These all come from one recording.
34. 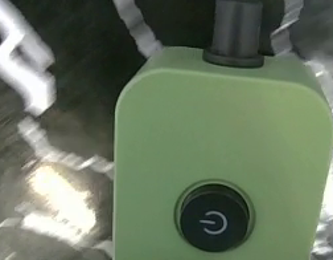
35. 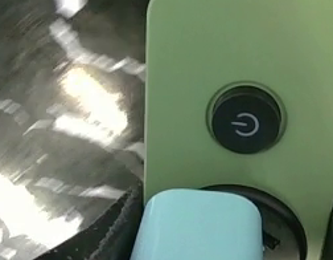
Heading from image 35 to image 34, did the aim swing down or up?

up

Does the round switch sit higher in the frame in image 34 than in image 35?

no

